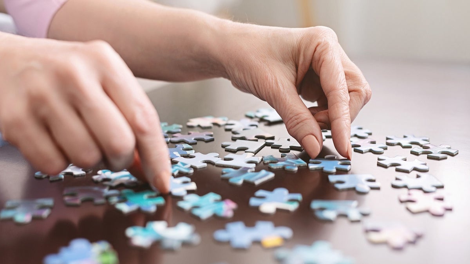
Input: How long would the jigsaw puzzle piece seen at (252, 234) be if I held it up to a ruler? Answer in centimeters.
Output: 3.8
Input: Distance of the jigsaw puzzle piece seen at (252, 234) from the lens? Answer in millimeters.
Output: 339
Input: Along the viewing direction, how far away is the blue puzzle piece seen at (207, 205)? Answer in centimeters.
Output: 36.7
